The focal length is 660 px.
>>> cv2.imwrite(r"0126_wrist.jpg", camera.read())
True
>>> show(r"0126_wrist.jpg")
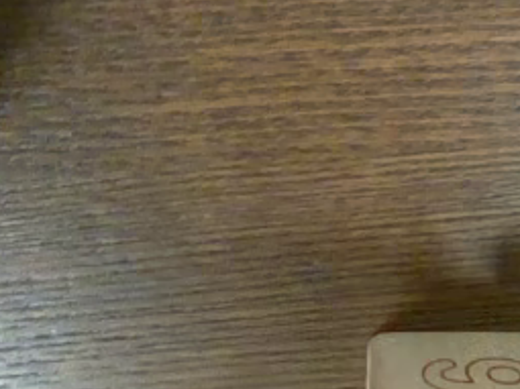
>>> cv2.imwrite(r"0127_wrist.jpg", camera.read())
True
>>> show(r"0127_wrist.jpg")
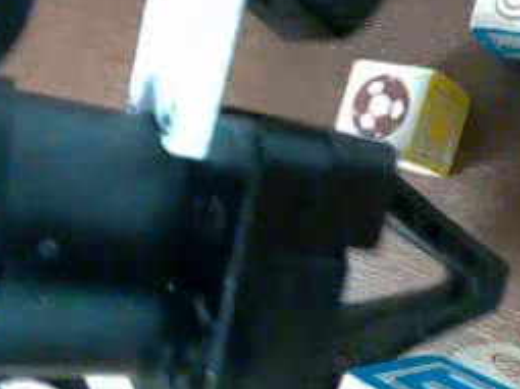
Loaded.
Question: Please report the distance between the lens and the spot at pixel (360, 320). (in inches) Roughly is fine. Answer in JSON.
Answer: {"value_in": 6}

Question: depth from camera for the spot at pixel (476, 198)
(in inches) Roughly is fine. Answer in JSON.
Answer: {"value_in": 9}

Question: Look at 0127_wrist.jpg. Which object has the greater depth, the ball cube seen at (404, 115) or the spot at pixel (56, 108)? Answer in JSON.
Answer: {"value": "ball cube seen at (404, 115)"}

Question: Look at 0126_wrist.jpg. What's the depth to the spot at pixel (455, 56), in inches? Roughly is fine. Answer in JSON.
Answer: {"value_in": 4}

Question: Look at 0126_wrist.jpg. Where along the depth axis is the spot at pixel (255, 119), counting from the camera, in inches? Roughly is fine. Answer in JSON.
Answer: {"value_in": 4}

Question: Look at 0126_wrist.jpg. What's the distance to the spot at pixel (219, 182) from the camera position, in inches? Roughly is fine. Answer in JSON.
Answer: {"value_in": 4}

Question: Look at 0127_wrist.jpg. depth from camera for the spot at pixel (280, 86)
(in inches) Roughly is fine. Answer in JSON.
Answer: {"value_in": 11}

